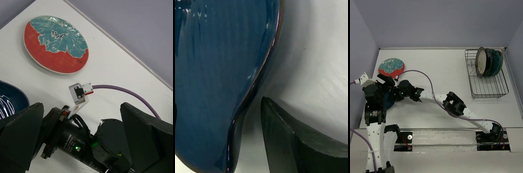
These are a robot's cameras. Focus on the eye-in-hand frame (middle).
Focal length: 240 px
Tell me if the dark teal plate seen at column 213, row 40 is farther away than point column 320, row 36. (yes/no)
yes
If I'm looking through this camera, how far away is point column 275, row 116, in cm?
10.9 centimeters
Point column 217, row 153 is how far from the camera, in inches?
5.9 inches
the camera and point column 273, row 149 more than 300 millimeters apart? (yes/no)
no
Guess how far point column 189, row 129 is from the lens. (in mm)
168 millimeters
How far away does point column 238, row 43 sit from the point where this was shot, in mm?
150 millimeters
